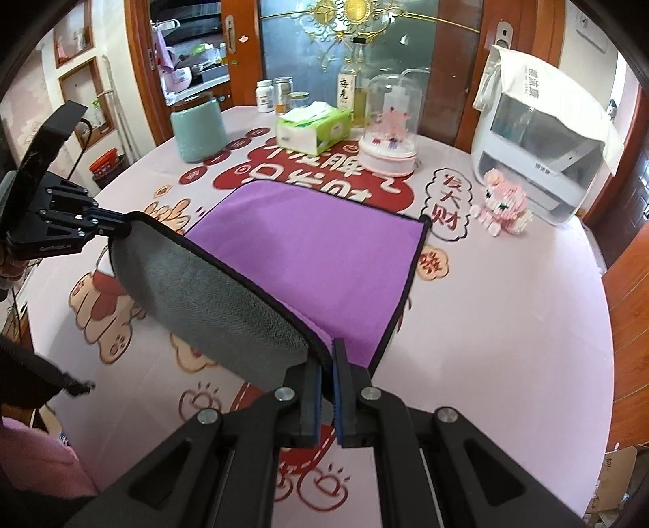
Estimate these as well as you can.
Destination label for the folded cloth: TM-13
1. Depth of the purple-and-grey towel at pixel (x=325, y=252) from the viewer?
~28.0 centimeters
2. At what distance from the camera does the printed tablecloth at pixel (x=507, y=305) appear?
~24.5 centimeters
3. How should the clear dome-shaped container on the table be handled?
Gently, keeping it upright
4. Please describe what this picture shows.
A black gripper holds a purple and grey cloth over a round table with a printed cover, on which a tissue pack, a teal container, a clear dome and a pink figurine also stand.
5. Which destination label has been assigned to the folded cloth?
The folded cloth has been assigned the label TM-13.
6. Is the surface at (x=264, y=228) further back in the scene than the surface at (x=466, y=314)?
yes
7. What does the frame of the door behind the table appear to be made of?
Brown wood
